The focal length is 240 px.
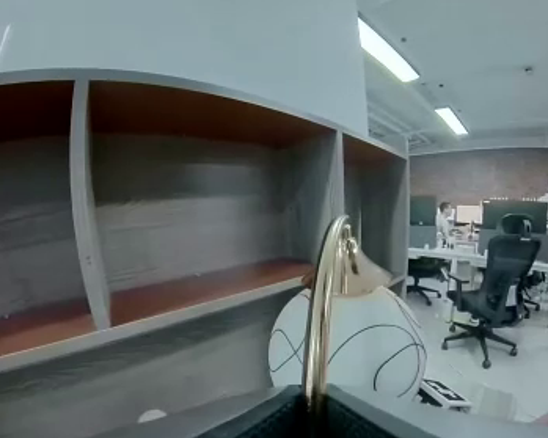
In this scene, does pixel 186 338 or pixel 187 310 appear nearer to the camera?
pixel 187 310

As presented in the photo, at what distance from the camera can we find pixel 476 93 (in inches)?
94.60

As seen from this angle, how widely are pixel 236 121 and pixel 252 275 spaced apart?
7.46 inches

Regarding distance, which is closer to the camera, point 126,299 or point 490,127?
point 126,299

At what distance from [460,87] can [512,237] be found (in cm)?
240.0

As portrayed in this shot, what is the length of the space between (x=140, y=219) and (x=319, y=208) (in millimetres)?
244

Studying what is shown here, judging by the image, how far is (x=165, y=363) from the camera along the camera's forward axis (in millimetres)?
293

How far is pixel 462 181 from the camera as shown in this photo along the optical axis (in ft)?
12.067

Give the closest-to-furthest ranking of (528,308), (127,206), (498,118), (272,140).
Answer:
1. (127,206)
2. (272,140)
3. (528,308)
4. (498,118)

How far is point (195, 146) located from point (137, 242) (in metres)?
0.148

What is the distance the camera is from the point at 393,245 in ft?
1.607

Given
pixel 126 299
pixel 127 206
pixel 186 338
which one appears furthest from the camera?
pixel 186 338

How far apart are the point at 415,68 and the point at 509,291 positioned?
1.931m

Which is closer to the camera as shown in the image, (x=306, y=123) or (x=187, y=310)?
(x=187, y=310)

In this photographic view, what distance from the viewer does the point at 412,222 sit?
2258 mm

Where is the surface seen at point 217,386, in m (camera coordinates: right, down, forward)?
(-0.105, 0.277, 0.335)

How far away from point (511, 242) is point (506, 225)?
12.0cm

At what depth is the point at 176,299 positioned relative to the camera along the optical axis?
22.3 cm

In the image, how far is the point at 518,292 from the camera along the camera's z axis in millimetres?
1072

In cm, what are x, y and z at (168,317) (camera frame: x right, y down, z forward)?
(-9.3, 8.1, 18.6)

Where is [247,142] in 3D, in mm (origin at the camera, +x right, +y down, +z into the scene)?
(-41, -117, 367)

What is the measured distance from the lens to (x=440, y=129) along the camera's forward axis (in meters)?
3.680

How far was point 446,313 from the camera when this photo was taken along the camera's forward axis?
187.1cm
